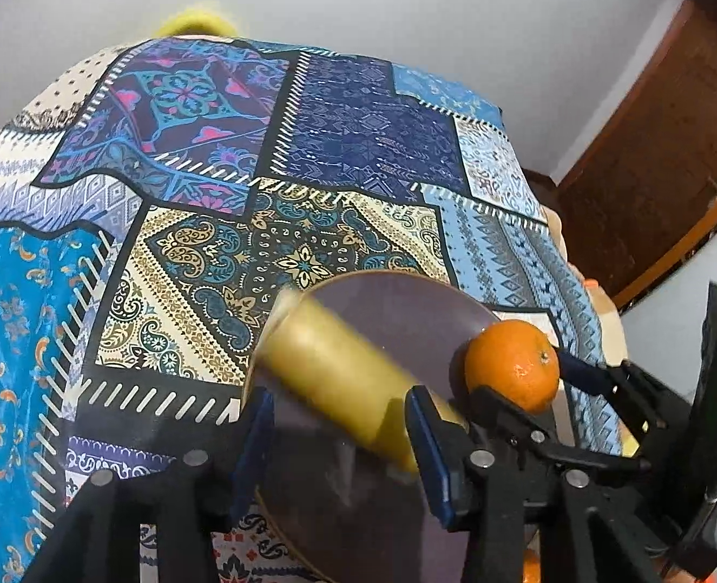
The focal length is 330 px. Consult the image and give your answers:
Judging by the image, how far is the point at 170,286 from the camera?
0.562 feet

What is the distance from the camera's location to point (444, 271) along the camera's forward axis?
0.263 metres

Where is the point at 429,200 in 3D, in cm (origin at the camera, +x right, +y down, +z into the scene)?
(6.8, -8.6, 30.3)

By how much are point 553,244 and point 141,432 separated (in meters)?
0.432

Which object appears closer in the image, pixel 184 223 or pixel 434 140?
pixel 184 223

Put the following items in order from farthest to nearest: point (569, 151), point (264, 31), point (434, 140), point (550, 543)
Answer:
1. point (569, 151)
2. point (264, 31)
3. point (434, 140)
4. point (550, 543)

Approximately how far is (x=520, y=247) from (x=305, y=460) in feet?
0.974

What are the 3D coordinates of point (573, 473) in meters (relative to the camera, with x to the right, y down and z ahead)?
(0.056, 0.045, 0.063)

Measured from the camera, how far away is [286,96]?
0.317m

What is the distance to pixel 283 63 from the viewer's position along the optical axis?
342 mm

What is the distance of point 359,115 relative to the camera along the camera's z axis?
336mm

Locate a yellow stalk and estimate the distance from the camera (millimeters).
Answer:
(335, 377), 131 millimeters

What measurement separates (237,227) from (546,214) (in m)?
0.373

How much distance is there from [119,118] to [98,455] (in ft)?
0.801

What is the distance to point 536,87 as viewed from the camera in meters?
1.241

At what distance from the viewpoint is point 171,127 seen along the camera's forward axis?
228 millimetres

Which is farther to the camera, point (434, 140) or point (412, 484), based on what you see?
point (434, 140)

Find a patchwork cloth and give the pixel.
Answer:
(70, 285)

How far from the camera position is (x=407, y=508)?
0.137m
